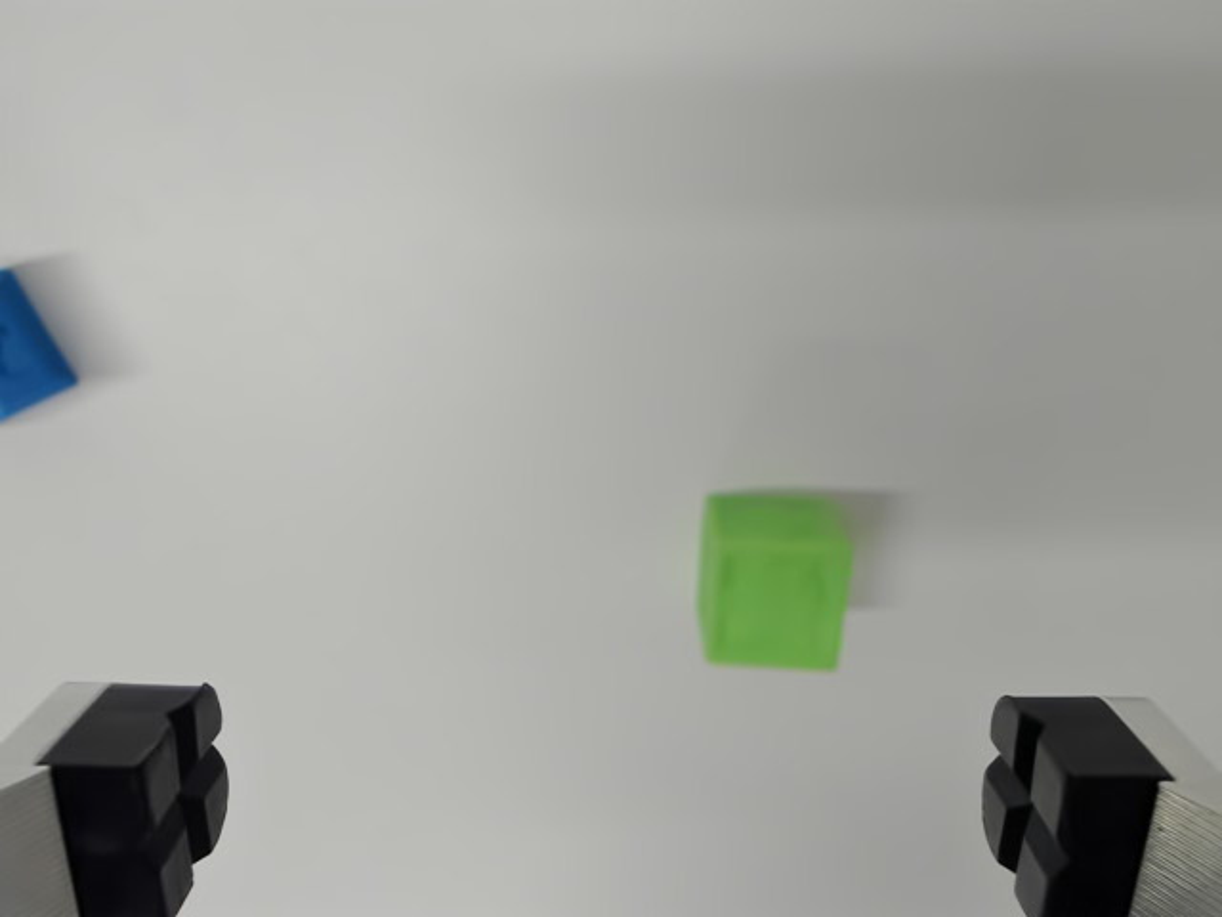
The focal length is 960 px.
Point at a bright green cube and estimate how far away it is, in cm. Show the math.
Location: (774, 579)
Endpoints: (775, 493), (775, 667)
Size in the image = 667 − 493 = 174 px
Actual size ≈ 7.5 cm
Distance from the camera = focal length × actual size ÷ size in the image = 960 × 7.5 ÷ 174 = 41.4 cm
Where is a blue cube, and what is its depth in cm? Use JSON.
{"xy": [29, 348], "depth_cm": 38.7}
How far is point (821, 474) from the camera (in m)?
0.419
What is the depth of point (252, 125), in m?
0.377
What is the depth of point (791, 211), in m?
0.385
